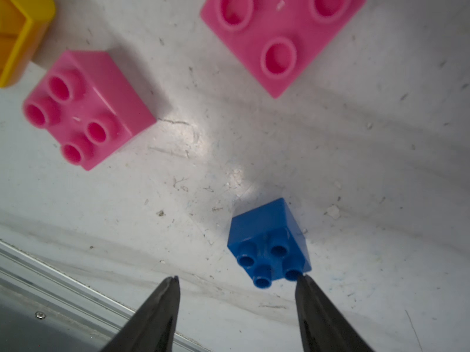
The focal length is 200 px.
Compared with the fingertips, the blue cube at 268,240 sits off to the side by 14 mm right.
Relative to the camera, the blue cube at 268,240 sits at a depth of 87 mm.
